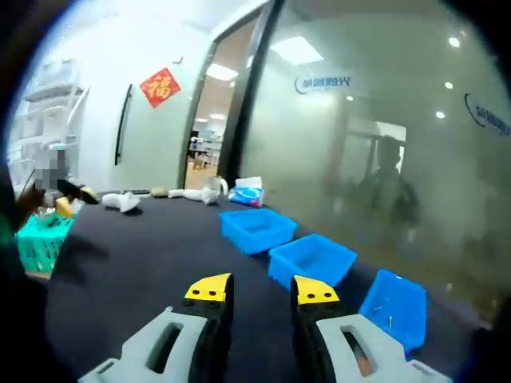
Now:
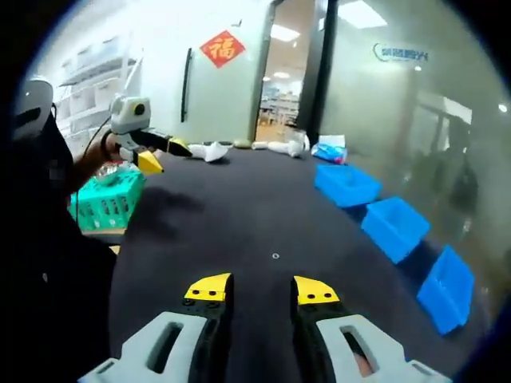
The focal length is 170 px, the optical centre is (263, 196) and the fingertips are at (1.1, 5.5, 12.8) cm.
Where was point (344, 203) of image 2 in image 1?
[251, 250]
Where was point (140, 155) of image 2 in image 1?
[57, 202]
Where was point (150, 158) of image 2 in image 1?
[66, 206]
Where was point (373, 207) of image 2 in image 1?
[277, 253]
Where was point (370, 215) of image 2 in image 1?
[274, 261]
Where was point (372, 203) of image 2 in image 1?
[278, 247]
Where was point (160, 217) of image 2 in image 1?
[76, 267]
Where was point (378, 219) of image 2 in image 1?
[285, 264]
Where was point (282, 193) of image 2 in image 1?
[185, 244]
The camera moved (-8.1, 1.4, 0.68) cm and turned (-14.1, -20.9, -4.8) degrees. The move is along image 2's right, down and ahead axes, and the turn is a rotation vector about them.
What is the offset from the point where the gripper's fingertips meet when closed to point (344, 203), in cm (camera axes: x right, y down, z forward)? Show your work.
Match in image 1: (251, 250)
Lens distortion: too large to triangulate
Depth ≈ 33.6 cm
Right of the camera ≈ 17.5 cm
Down from the camera ≈ 1.5 cm
Offset = (right, down, depth) − fingertips = (17.5, 1.5, 33.6) − (1.1, 5.5, 12.8) = (16.4, -4.0, 20.8) cm
Between the fingers? no
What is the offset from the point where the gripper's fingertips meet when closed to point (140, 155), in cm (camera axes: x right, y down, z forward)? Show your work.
Match in image 1: (57, 202)
Lens distortion: too large to triangulate
Depth ≈ 19.8 cm
Right of the camera ≈ -18.4 cm
Down from the camera ≈ -6.1 cm
Offset = (right, down, depth) − fingertips = (-18.4, -6.1, 19.8) − (1.1, 5.5, 12.8) = (-19.5, -11.6, 7.0) cm
Between the fingers? no
